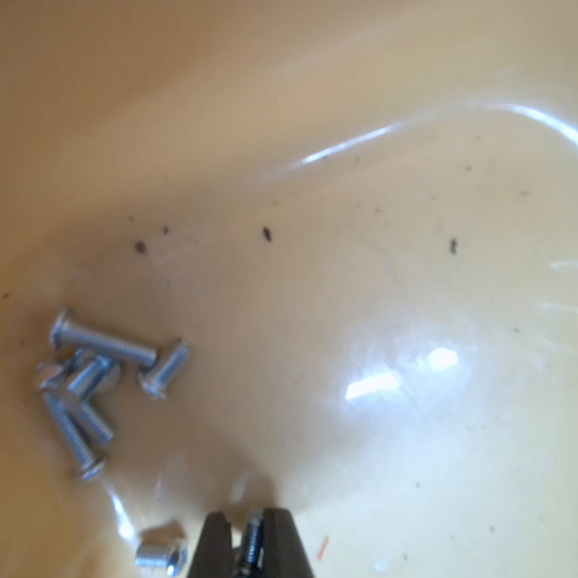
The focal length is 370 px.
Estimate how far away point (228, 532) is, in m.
0.09
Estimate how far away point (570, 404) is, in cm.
8.9
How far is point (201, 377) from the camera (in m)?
0.09
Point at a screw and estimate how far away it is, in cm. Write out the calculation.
Position in the image: (156, 378)
Opposite edges: (145, 391), (190, 347)
Size in the image = √((190 − 145)² + (391 − 347)²) = 63 px
Physical size ≈ 1.5 cm
Depth = focal length × physical size / size in the image = 370 × 1.5 / 63 = 8.8 cm
